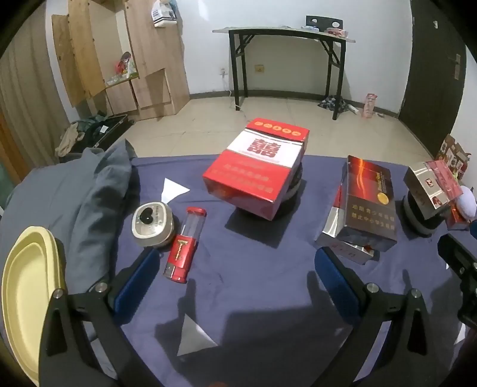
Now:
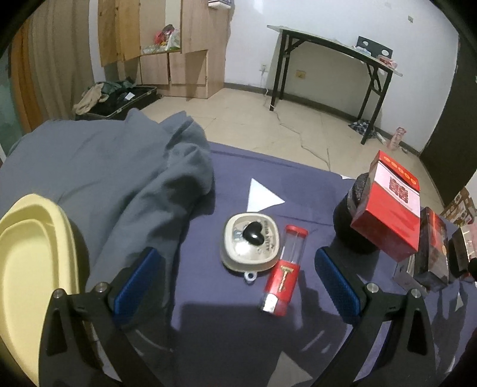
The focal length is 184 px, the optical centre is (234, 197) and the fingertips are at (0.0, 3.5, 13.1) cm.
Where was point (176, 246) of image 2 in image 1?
[113, 237]
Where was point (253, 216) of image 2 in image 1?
[150, 204]
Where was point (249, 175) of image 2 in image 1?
[165, 175]
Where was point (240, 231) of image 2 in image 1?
[139, 216]
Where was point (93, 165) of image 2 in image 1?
[65, 196]
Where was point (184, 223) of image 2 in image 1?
[118, 221]
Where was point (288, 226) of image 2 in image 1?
[188, 208]
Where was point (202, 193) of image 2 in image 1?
[121, 197]
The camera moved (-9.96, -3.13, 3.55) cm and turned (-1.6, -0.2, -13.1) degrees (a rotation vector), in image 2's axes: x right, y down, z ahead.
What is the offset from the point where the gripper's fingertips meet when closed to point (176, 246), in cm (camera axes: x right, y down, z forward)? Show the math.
Same point in image 1: (113, 237)
Lens distortion: too large to triangulate
Estimated depth ≈ 13.9 cm
Right of the camera ≈ -4.6 cm
Down from the camera ≈ 4.0 cm
Offset = (right, down, depth) - fingertips = (-4.6, 4.0, 13.9) - (0.0, 3.5, 13.1) = (-4.6, 0.5, 0.8) cm
Would closing now pinch that exact spot? maybe
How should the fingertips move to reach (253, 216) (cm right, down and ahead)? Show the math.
Same point in image 1: (150, 204)
Lens distortion: too large to triangulate
Estimated depth ≈ 13.9 cm
Right of the camera = (x - centre x) × depth / focal length = (253 - 234) × 13.9 / 184 = 1.4 cm
Down from the camera = (y - centre y) × depth / focal length = (216 - 197) × 13.9 / 184 = 1.4 cm
Offset = (right, down, depth) - fingertips = (1.4, 1.4, 13.9) - (0.0, 3.5, 13.1) = (1.4, -2.1, 0.8) cm
Would closing now pinch that exact spot? maybe
